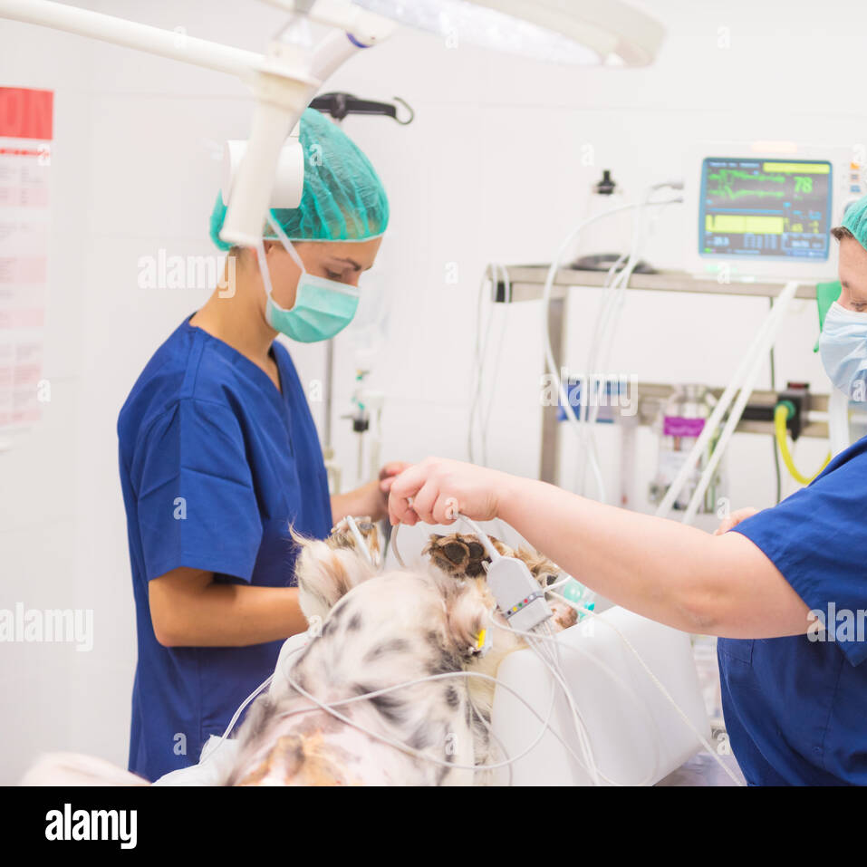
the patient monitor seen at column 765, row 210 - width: 0.8 ft
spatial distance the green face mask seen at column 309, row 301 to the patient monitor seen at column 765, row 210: 2.3 ft
